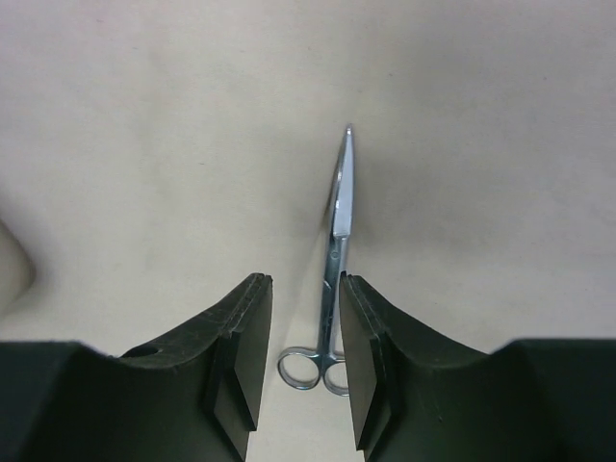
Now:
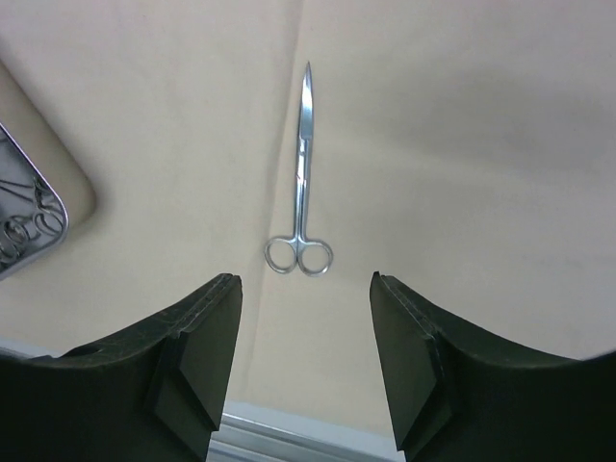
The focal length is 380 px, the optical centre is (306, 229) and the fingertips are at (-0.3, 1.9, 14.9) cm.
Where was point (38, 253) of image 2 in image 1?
out of view
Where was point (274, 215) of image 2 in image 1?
[294, 321]
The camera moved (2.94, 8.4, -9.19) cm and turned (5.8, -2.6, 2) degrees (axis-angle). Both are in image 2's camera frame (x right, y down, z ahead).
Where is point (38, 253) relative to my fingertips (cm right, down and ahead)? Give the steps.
In image 1: out of view, so can't triangulate
Estimated depth ≈ 29.7 cm
Right of the camera ≈ -21.2 cm
Down from the camera ≈ 1.9 cm
From the fingertips = (right, down, depth) - fingertips = (-21.2, 1.9, 29.7) - (-0.3, 1.9, 14.9) = (-20.9, 0.0, 14.8) cm
Between the fingers? no
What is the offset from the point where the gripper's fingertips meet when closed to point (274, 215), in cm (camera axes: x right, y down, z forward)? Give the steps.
In image 1: (294, 321)
Lens distortion: small
Without the rotation = (294, 321) rotated by (-5.8, 2.6, -2) degrees = (315, 363)
Parallax in y = 363 - 215 = 148 px
Pixels from centre = 363 - 229 = 134 px
Depth = (focal length · move down - pixels from centre · move ahead) / parallax = (380 · 8.4 - 134 · (-9.19)) / 148 = (3192 - (-1231.46)) / 148 = 4423.46 / 148 = 29.9 cm
Right of the camera = (x - centre x) · depth / focal length = (274 - 306) · 29.9 / 380 = -2.5 cm
Down from the camera = (y - centre y) · depth / focal length = (215 - 229) · 29.9 / 380 = -1.1 cm
From the fingertips = (right, down, depth) - fingertips = (-2.5, -1.1, 29.9) - (-0.3, 1.9, 14.9) = (-2.2, -3.0, 15.0) cm
Between the fingers? no
